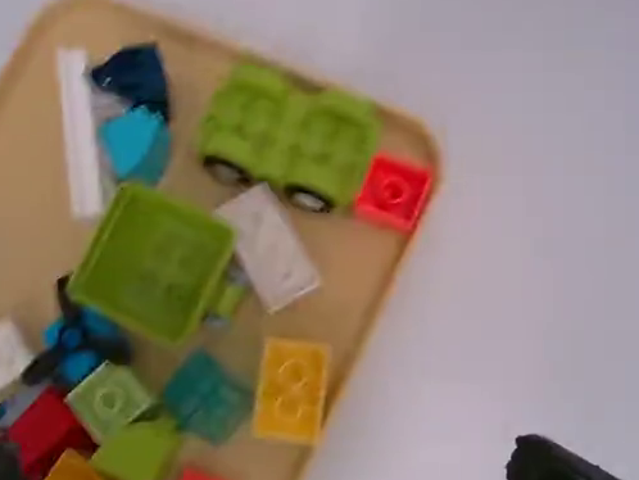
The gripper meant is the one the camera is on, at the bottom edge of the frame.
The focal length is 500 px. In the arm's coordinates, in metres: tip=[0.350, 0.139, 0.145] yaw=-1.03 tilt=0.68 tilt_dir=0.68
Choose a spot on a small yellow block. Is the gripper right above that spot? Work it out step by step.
Small yellow block: at (293, 389)
Spot straight below the gripper: (302, 421)
Offset right in the image ≈ -0.005 m
Offset up in the image ≈ 0.016 m
Image right, in the arm's axes = (cos(yaw), sin(yaw)) = (cos(-1.03), sin(-1.03)) = (0.515, -0.857)
Image up, in the arm's axes = (-sin(yaw), cos(yaw)) = (0.857, 0.515)
Move = offset right · image right + offset up · image up = -0.005 · (0.515, -0.857) + 0.016 · (0.857, 0.515) = (0.011, 0.013) m
New position = tip + move = (0.350, 0.139) + (0.011, 0.013) = (0.361, 0.152) m
Distance to move = √(0.011² + 0.013²) = 0.017 m
Lined up (within 0.02 m)? 0.017 < 0.02, so yes
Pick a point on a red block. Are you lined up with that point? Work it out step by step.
Red block: at (395, 193)
Spot straight below the gripper: (302, 421)
Offset right in the image ≈ 0.051 m
Offset up in the image ≈ 0.115 m
Image right, in the arm's axes = (cos(yaw), sin(yaw)) = (cos(-1.03), sin(-1.03)) = (0.515, -0.857)
Image up, in the arm's axes = (-sin(yaw), cos(yaw)) = (0.857, 0.515)
Move = offset right · image right + offset up · image up = 0.051 · (0.515, -0.857) + 0.115 · (0.857, 0.515) = (0.125, 0.016) m
New position = tip + move = (0.350, 0.139) + (0.125, 0.016) = (0.475, 0.155) m
Distance to move = √(0.125² + 0.016²) = 0.126 m
Lined up (within 0.02 m)? 0.126 ≥ 0.02, so no
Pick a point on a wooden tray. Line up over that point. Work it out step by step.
Wooden tray: at (0, 221)
Spot straight below the gripper: (302, 421)
Offset right in the image ≈ -0.180 m
Offset up in the image ≈ 0.115 m
Image right, in the arm's axes = (cos(yaw), sin(yaw)) = (cos(-1.03), sin(-1.03)) = (0.515, -0.857)
Image up, in the arm's axes = (-sin(yaw), cos(yaw)) = (0.857, 0.515)
Move = offset right · image right + offset up · image up = -0.180 · (0.515, -0.857) + 0.115 · (0.857, 0.515) = (0.006, 0.213) m
New position = tip + move = (0.350, 0.139) + (0.006, 0.213) = (0.356, 0.352) m
Distance to move = √(0.006² + 0.213²) = 0.213 m
Already lined up (within 0.02 m)? 0.213 ≥ 0.02, so no
